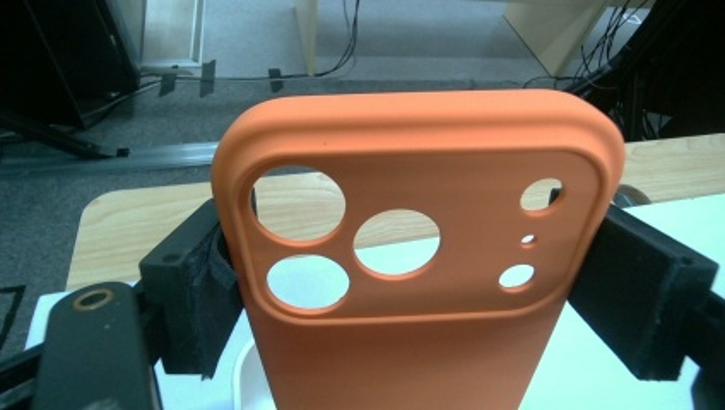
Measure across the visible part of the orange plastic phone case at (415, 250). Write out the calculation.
Real size ≈ 7.5 cm
Opposite edges: (231, 254), (586, 247)
Size in pixels = √((586 - 231)² + (254 - 247)²) = 355 px
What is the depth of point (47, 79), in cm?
96.8
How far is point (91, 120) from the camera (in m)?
1.264
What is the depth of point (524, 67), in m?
1.777
